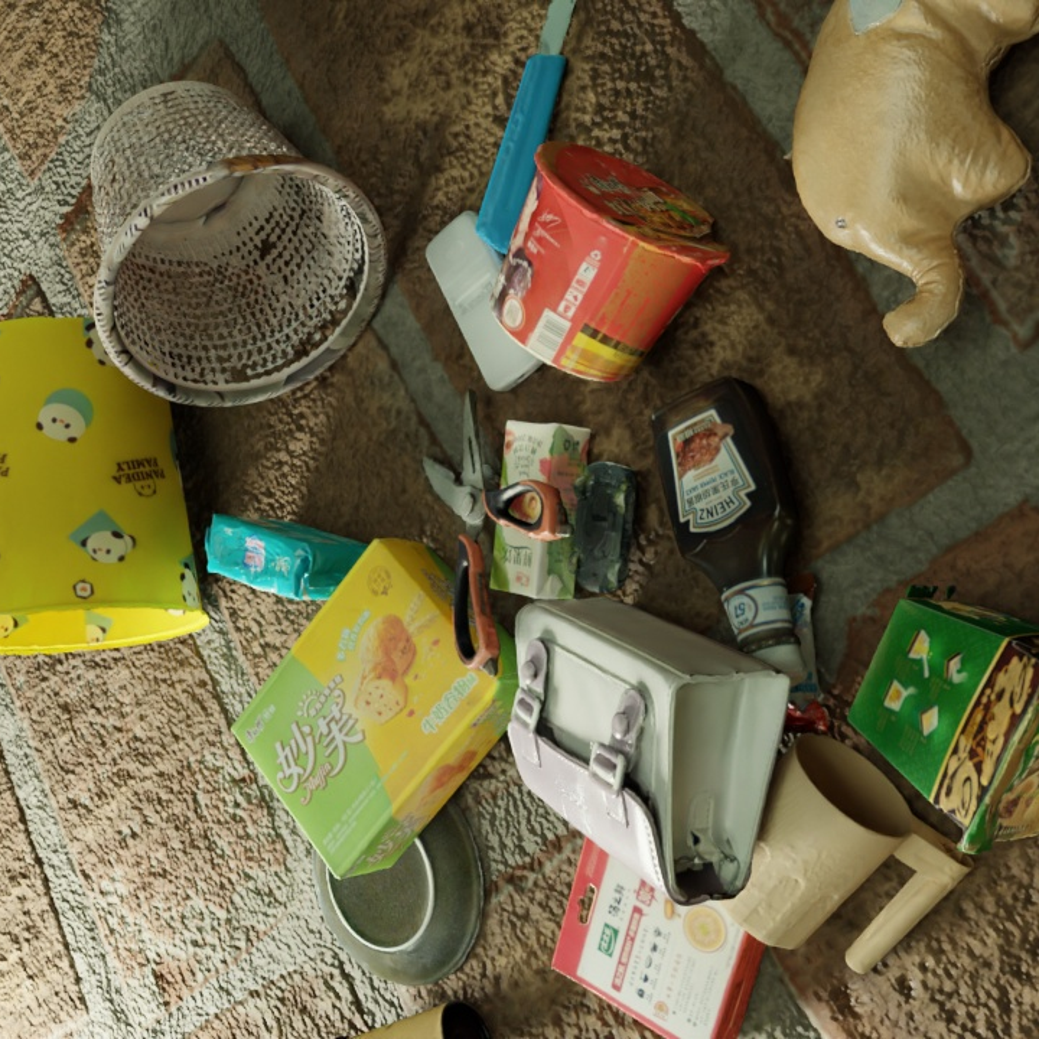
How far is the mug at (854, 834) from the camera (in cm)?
79.8
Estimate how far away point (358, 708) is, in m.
0.97
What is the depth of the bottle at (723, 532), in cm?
82.8
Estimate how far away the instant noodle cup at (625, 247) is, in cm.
86.2
